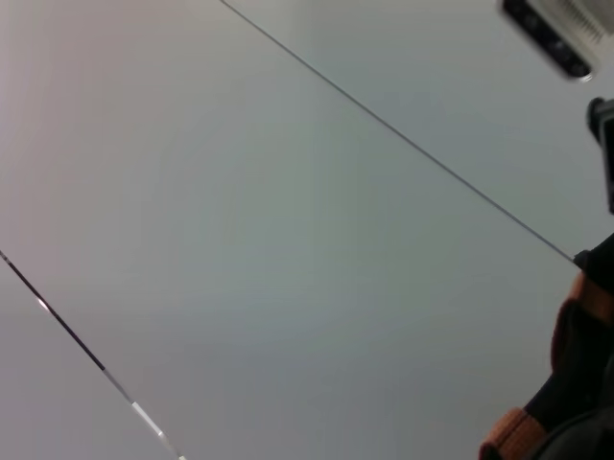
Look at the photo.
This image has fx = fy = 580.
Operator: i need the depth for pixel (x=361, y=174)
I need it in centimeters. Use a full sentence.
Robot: Relative to the camera, pixel (x=361, y=174) sits at a depth of 64.2 centimeters.
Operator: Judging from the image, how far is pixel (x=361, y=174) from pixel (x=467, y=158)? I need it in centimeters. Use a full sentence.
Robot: Between pixel (x=361, y=174) and pixel (x=467, y=158), the distance is 12.1 centimeters.
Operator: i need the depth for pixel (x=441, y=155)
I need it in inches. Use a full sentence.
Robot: Pixel (x=441, y=155) appears at a camera distance of 25.8 inches.
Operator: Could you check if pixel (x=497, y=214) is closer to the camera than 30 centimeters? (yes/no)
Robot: no
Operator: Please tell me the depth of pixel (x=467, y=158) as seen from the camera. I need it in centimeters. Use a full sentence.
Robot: The range from the camera to pixel (x=467, y=158) is 65.2 centimeters.
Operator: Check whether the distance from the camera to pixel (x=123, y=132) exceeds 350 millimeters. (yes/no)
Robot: yes
